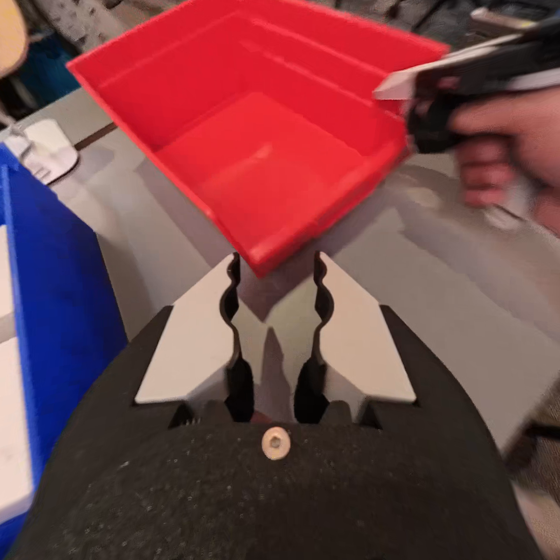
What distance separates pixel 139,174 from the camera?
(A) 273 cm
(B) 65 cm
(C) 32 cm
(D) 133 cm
C
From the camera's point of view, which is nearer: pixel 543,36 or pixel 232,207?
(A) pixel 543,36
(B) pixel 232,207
A
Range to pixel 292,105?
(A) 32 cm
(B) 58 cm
A
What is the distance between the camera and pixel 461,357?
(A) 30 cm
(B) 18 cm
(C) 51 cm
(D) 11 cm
B
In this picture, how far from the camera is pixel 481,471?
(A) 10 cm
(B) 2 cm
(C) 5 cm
C
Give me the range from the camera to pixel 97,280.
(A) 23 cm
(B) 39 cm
A
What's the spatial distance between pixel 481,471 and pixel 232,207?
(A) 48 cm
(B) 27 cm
B
